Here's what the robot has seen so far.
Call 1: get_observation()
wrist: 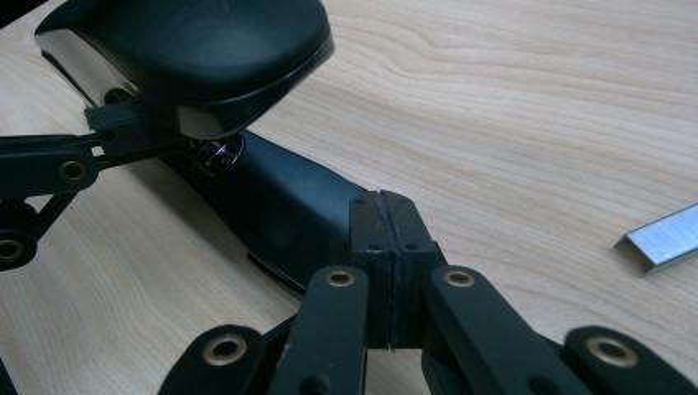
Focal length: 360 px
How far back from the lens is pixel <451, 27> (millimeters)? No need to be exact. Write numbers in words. Two hundred fourteen millimetres.
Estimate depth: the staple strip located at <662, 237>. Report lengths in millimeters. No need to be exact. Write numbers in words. One hundred thirteen millimetres.
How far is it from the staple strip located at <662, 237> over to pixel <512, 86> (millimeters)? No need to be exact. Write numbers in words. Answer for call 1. Ninety-five millimetres.
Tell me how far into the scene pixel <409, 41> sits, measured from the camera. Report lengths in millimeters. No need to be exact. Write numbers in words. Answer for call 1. Two hundred fifteen millimetres.
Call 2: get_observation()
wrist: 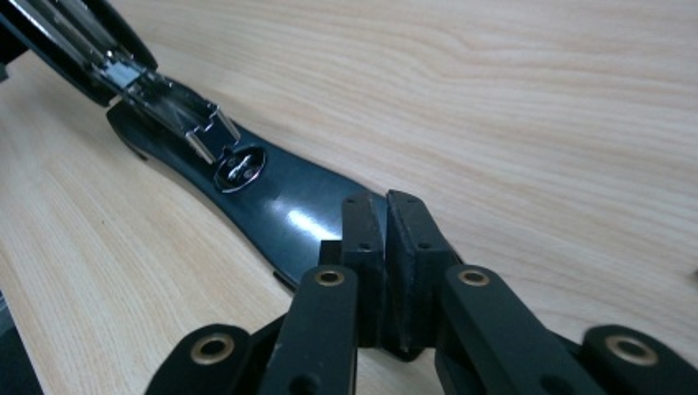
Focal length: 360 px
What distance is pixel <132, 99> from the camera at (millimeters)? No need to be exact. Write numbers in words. One hundred eighty-two millimetres.
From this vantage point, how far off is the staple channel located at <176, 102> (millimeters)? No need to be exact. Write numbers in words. One hundred sixty-seven millimetres.
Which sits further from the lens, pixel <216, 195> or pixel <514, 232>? Pixel <216, 195>.
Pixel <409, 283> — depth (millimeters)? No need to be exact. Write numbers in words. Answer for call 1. Seventy-five millimetres.
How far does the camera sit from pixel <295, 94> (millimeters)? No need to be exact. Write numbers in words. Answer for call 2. Two hundred fourteen millimetres.
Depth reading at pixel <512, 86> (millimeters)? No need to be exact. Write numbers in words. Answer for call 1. One hundred seventy-six millimetres.
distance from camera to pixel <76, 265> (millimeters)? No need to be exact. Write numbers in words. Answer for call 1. One hundred seventy-two millimetres.
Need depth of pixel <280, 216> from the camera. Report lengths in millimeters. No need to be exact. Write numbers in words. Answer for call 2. One hundred forty-seven millimetres.
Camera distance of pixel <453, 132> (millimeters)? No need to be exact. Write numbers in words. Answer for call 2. One hundred sixty-five millimetres.
